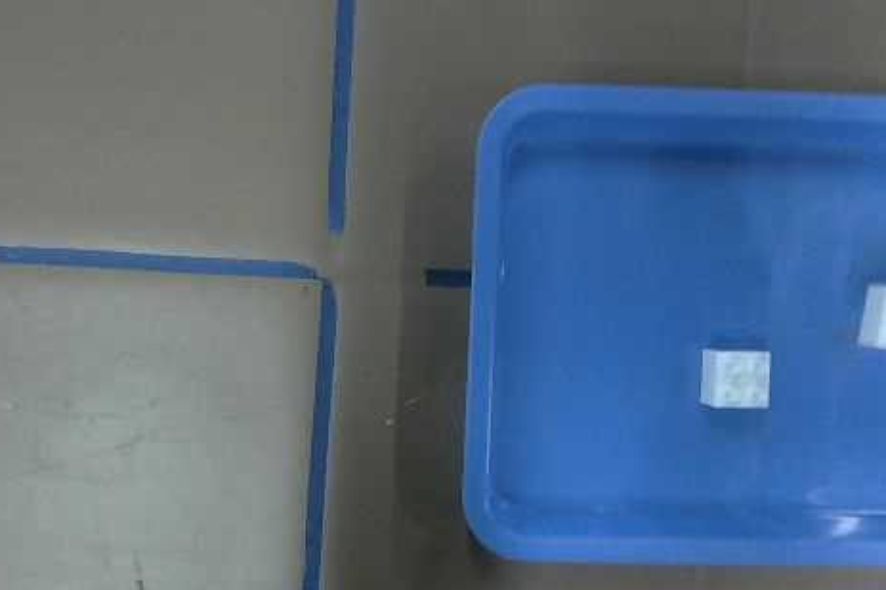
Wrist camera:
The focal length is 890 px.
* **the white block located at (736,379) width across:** 1.5 inches
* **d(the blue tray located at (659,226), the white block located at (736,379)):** 3.9 inches
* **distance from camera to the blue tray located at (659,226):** 21.0 inches
